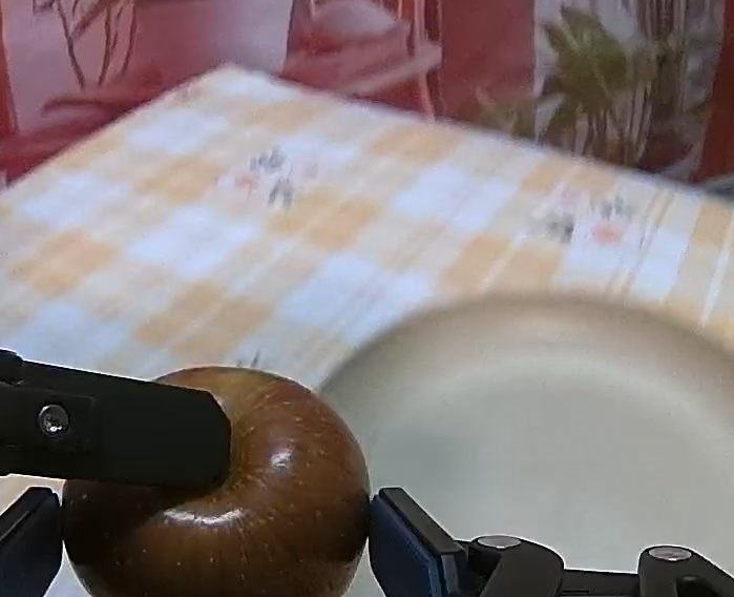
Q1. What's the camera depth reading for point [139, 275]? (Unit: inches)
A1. Point [139, 275] is at a depth of 15.6 inches.

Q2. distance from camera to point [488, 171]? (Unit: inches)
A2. Point [488, 171] sits 18.4 inches from the camera.

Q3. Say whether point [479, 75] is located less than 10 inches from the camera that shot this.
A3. Nope

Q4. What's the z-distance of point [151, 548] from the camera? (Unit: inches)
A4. From the lens, point [151, 548] is about 4.7 inches away.

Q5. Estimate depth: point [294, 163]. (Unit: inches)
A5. The depth of point [294, 163] is 19.1 inches.

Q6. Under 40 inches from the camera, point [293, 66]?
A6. Yep

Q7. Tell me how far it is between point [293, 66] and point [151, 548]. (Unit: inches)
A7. A straight line from point [293, 66] to point [151, 548] would be 24.5 inches long.

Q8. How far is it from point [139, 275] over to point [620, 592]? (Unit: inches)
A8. The Euclidean distance from point [139, 275] to point [620, 592] measures 13.6 inches.

